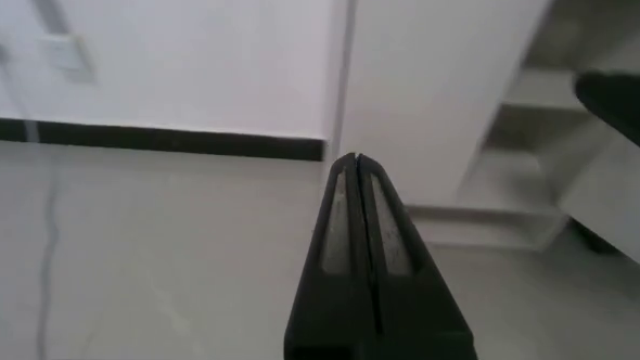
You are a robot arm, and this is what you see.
<question>i need the depth for the spot at pixel (366, 102)
Give it in meters.</question>
<answer>0.502 metres</answer>
<question>I'm trying to tell which is farther from the camera, the spot at pixel (76, 273) or the spot at pixel (86, 95).</question>
<answer>The spot at pixel (86, 95)</answer>
<question>How far is the floor at pixel (144, 265) from the spot at pixel (555, 337), in meters?</question>
<answer>0.801 metres</answer>
